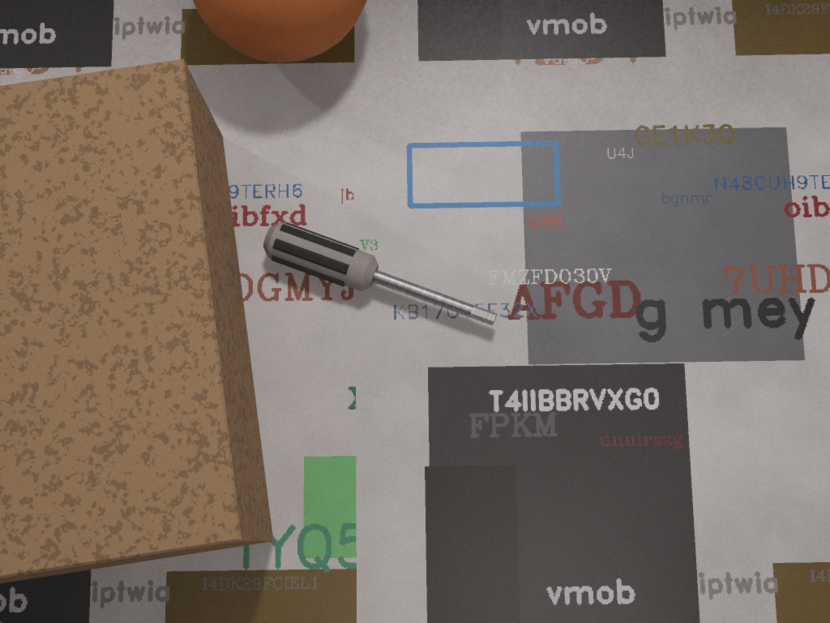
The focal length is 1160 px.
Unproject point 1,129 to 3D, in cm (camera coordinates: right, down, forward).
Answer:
(-14.6, -6.4, 40.9)

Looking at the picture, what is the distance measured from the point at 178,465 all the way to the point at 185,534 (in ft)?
0.075

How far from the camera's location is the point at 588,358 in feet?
1.550

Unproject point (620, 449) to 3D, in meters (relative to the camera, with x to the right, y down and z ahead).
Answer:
(0.082, 0.055, 0.465)

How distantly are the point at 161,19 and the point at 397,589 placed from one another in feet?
0.858

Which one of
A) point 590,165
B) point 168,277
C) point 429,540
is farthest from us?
point 590,165

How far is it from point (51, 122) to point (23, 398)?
9.8 cm

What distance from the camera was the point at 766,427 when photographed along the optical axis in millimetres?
466

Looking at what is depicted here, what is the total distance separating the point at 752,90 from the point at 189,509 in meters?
0.292

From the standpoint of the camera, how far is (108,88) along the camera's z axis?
411 millimetres

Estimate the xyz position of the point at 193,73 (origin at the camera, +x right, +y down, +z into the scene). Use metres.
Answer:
(-0.095, -0.102, 0.499)

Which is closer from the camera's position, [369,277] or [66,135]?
[66,135]

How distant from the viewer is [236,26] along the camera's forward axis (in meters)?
0.451

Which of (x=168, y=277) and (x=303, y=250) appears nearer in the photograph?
(x=168, y=277)

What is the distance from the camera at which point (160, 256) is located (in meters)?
0.399

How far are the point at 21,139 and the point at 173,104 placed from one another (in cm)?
5.5

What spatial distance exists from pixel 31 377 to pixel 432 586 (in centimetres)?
17.3

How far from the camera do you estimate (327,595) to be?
0.455 meters

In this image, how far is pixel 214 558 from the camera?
1.505 feet

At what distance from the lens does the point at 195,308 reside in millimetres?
395

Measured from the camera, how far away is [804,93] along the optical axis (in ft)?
1.620

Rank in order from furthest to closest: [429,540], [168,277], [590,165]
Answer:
[590,165], [429,540], [168,277]
